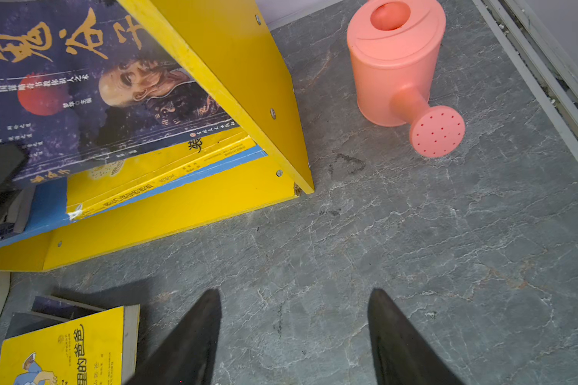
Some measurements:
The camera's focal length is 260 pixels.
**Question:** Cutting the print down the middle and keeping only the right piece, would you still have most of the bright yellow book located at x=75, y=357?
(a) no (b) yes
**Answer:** a

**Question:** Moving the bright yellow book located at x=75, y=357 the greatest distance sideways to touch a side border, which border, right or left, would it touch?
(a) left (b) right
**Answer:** b

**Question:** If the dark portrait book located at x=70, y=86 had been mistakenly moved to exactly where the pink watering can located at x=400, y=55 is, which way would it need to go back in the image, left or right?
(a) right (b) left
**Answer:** b

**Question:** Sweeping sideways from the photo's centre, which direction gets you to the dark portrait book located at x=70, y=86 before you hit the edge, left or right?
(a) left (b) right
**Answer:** a

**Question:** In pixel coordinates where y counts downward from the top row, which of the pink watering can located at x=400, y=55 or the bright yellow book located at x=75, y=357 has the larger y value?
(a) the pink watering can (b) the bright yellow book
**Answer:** b

